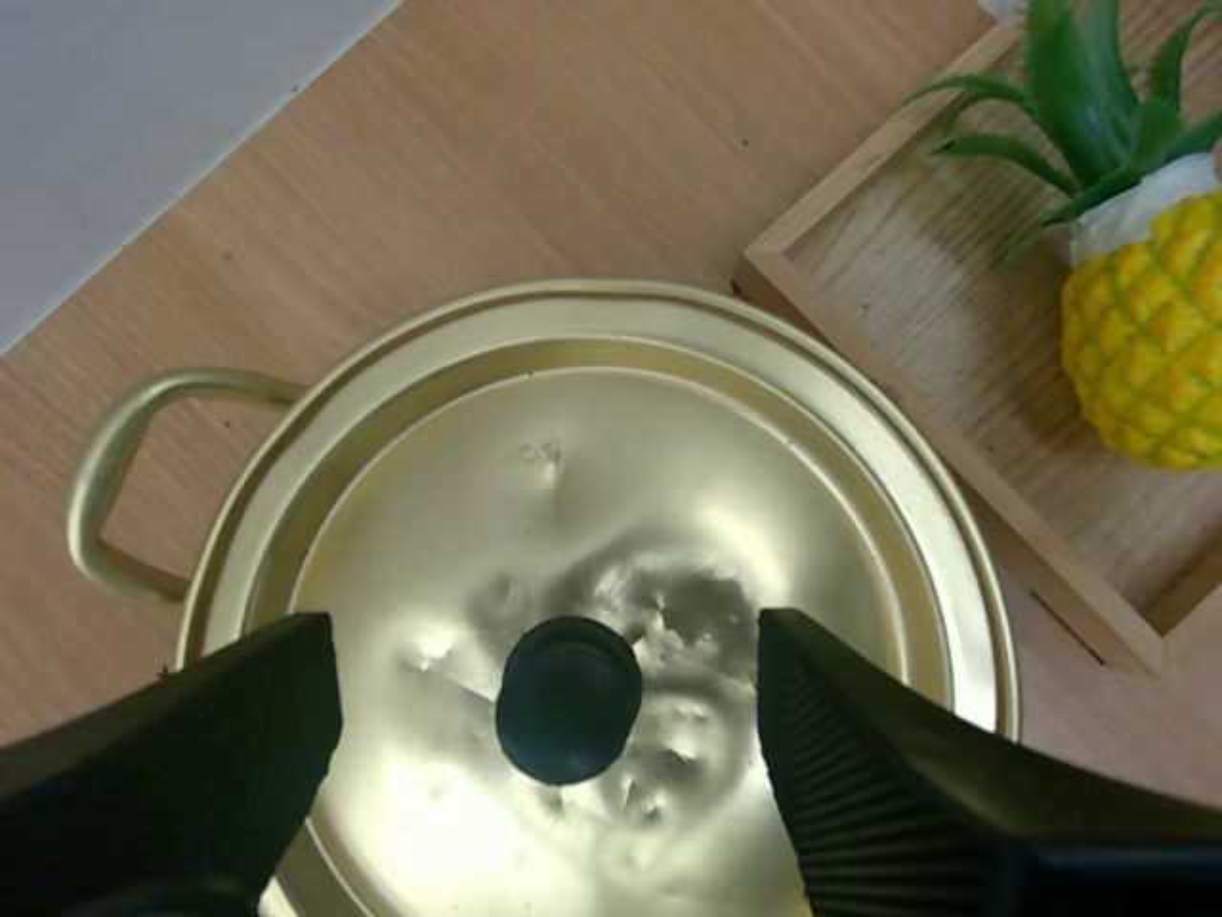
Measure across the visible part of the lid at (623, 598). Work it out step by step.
Real size ≈ 16.6 cm
Edge pixels: (189, 598), (999, 598)
Size in pixels = 999 − 189 = 810 px
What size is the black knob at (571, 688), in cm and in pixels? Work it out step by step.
Real size ≈ 3.1 cm
Edge pixels: (541, 779), (594, 622)
Size in pixels = √((594 − 541)² + (779 − 622)²) = 166 px
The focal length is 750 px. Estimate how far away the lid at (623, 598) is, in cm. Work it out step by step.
Distance from the camera = focal length × real size ÷ size in pixels = 750 × 16.6 ÷ 810 = 15.4 cm
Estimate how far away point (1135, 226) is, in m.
0.174
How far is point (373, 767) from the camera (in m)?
0.153
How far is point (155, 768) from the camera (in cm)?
7.2
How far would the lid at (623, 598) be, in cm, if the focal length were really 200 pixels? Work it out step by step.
Distance from the camera = focal length × real size ÷ size in pixels = 200 × 16.6 ÷ 810 = 4.1 cm
